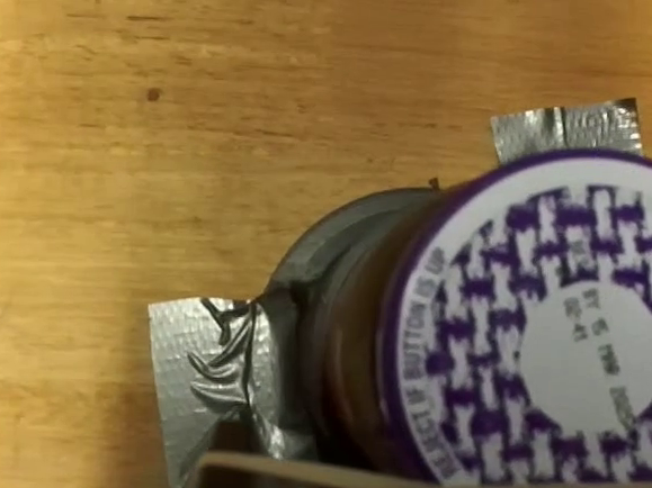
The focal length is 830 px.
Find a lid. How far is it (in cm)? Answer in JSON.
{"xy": [583, 334], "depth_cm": 12.7}
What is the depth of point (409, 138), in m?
0.263
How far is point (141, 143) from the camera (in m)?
0.255
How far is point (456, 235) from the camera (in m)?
0.125
